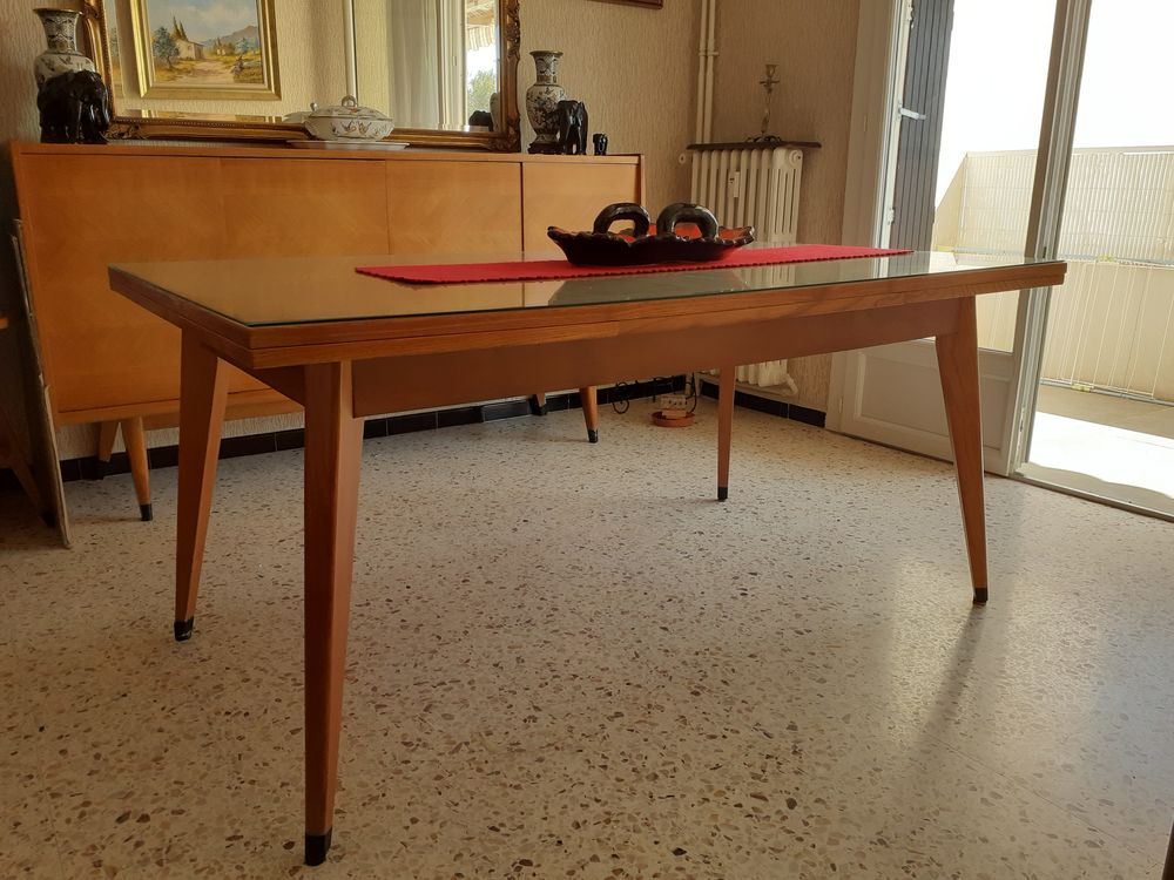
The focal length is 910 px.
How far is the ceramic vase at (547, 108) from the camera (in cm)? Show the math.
Edges: (545, 49), (545, 152)
True size ≈ 36.5 cm
Size in pixels = 152 − 49 = 103 px
Depth = focal length × true size ÷ size in pixels = 910 × 36.5 ÷ 103 = 322.5 cm
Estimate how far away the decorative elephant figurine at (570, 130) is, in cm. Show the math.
Edges: (572, 99), (572, 154)
True size ≈ 19.2 cm
Size in pixels = 154 − 99 = 55 px
Depth = focal length × true size ÷ size in pixels = 910 × 19.2 ÷ 55 = 317.7 cm
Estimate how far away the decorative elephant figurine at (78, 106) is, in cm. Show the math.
Edges: (73, 71), (73, 143)
True size ≈ 18.7 cm
Size in pixels = 143 − 71 = 72 px
Depth = focal length × true size ÷ size in pixels = 910 × 18.7 ÷ 72 = 236.3 cm
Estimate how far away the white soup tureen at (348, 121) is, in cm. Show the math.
Edges: (302, 123), (393, 121)
True size ≈ 28.2 cm
Size in pixels = √((393 − 302)² + (123 − 121)²) = 91 px
Depth = focal length × true size ÷ size in pixels = 910 × 28.2 ÷ 91 = 282.0 cm
